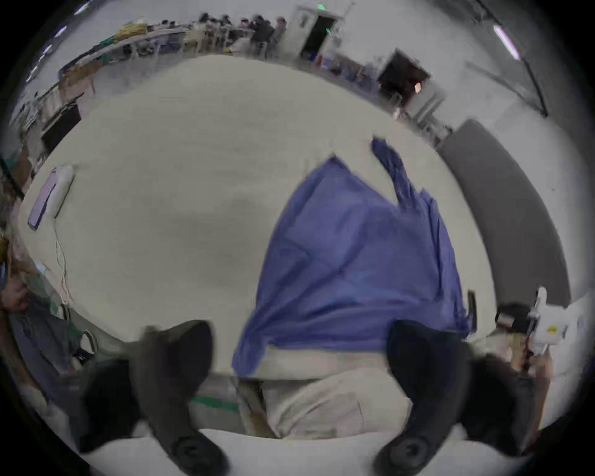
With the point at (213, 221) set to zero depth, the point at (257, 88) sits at two hundred fifty-nine millimetres.
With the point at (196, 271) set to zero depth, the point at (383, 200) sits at one hundred ninety-four millimetres.
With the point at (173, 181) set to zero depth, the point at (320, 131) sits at two hundred twenty-two millimetres.
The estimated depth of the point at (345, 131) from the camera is five hundred twenty-six millimetres.
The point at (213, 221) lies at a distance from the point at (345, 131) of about five hundred thirty-four millimetres.
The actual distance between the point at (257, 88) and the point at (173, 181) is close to five hundred forty-one millimetres.
